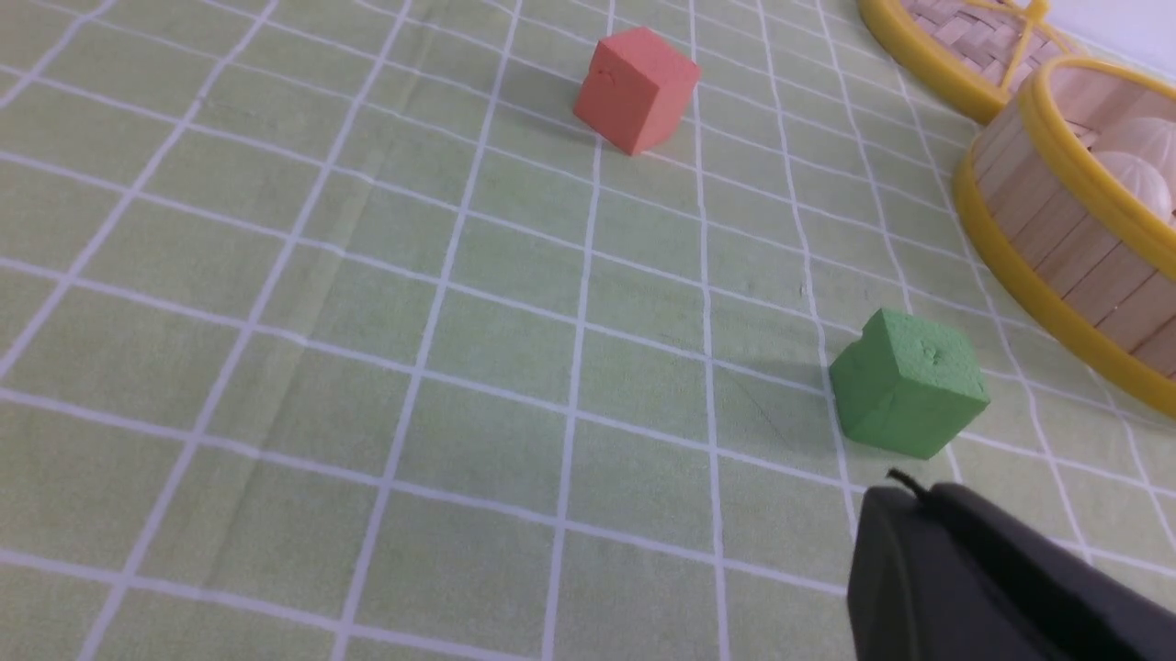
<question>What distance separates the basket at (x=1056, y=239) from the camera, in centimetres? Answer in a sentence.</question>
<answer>The basket at (x=1056, y=239) appears at a camera distance of 37.6 centimetres.</answer>
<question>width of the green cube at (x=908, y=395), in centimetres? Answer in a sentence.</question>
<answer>The real-world width of the green cube at (x=908, y=395) is close to 4.6 centimetres.</answer>
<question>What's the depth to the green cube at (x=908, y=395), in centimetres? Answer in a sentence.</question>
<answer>The z-distance from the camera to the green cube at (x=908, y=395) is 27.3 centimetres.</answer>
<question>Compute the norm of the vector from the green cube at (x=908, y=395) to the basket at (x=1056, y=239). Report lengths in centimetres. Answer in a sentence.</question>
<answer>As the crow flies, the green cube at (x=908, y=395) to the basket at (x=1056, y=239) is 16.1 centimetres.</answer>
